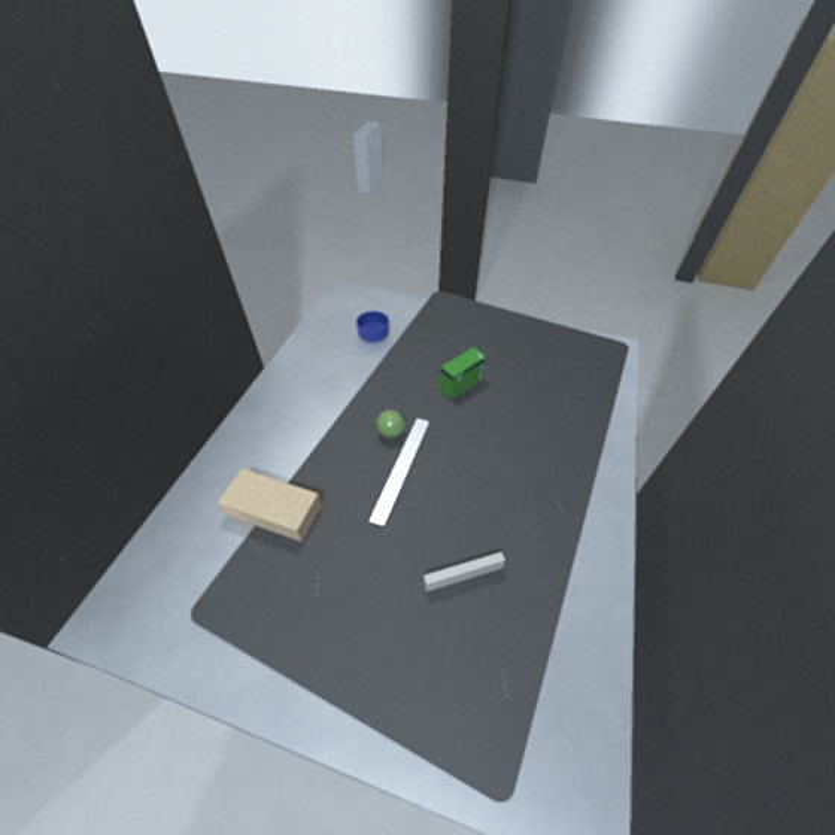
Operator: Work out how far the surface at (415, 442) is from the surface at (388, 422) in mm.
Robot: 50
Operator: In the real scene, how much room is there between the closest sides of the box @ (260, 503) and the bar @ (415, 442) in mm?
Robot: 68
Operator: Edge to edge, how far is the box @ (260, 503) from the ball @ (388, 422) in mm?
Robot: 127
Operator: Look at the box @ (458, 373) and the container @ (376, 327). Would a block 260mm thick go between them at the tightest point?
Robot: No.
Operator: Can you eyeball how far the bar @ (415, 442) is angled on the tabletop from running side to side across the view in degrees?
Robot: 70
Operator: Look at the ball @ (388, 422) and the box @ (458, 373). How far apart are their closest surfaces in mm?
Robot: 92
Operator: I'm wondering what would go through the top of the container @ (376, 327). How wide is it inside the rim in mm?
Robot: 52
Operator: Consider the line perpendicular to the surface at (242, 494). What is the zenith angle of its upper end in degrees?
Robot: 0
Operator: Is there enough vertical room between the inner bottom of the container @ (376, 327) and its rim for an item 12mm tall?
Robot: Yes.
